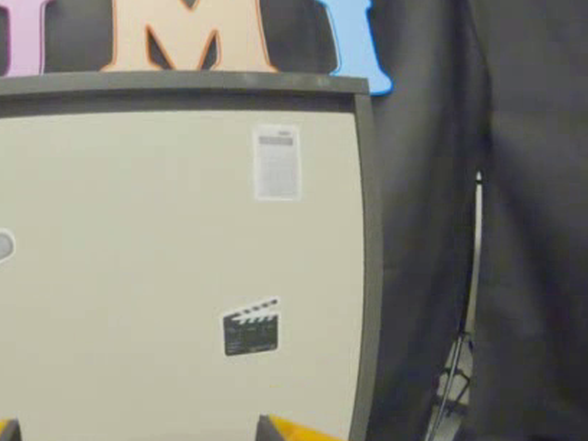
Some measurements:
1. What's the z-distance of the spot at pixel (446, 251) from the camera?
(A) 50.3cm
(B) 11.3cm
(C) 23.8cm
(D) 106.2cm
D
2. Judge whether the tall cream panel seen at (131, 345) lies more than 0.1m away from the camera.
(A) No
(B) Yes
B
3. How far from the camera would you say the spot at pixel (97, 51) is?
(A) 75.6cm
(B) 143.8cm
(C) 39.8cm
A
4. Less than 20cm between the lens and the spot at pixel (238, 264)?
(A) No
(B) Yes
A
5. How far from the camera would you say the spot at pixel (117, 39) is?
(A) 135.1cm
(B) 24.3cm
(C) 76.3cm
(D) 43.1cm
C
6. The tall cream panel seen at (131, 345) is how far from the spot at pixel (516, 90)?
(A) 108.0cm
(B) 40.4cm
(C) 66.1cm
A
